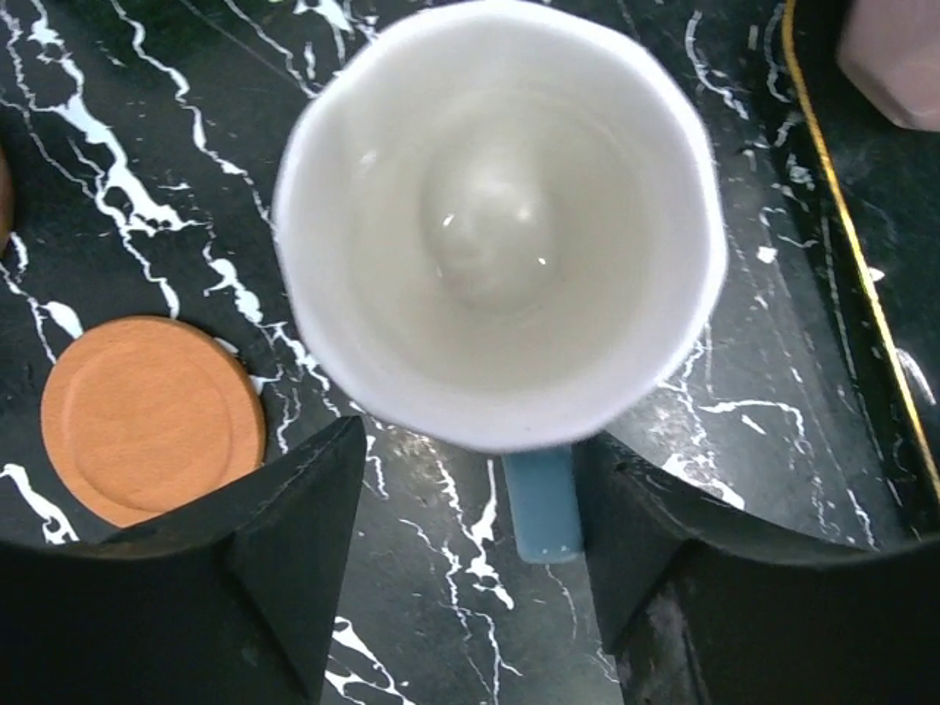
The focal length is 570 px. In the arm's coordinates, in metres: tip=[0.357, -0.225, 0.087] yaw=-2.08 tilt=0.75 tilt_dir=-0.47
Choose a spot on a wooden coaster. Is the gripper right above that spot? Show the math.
Wooden coaster: pixel (152, 411)
Where the gripper would land: (475, 385)
Error right in the picture ≈ -0.128 m
Error up in the picture ≈ -0.012 m
Picture right, in the arm's axes = (cos(yaw), sin(yaw)) = (cos(-2.08), sin(-2.08)) = (-0.487, -0.873)
Picture up, in the arm's axes = (-sin(yaw), cos(yaw)) = (0.873, -0.487)
Move = error right × picture right + error up × picture up = -0.128 × (-0.487, -0.873) + (-0.012) × (0.873, -0.487) = (0.052, 0.118) m
New position = tip + move = (0.357, -0.225) + (0.052, 0.118) = (0.409, -0.107) m
Distance to move = √(0.052² + 0.118²) = 0.129 m
Lined up (within 0.02 m)? 0.129 ≥ 0.02, so no
